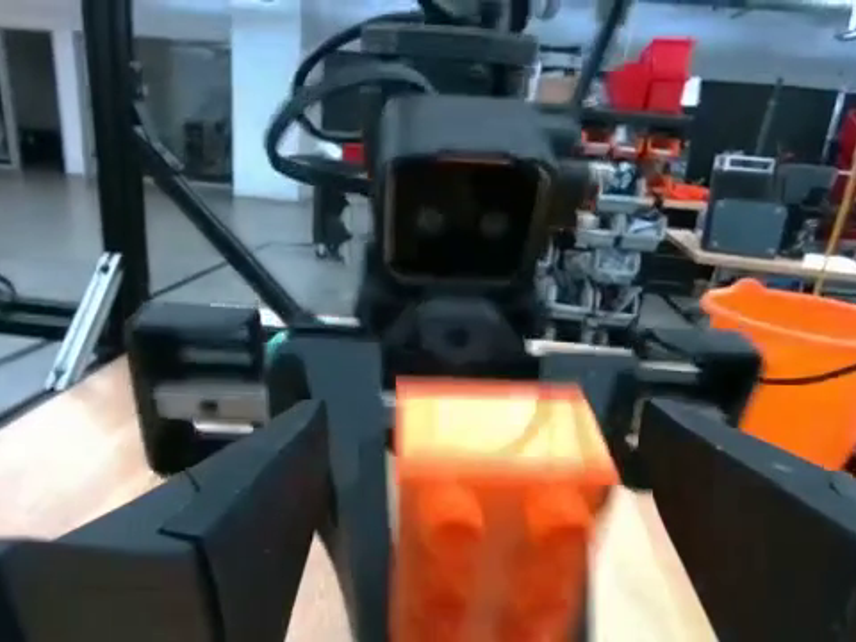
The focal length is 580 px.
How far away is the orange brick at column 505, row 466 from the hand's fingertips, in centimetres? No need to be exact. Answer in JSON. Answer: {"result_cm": 2}
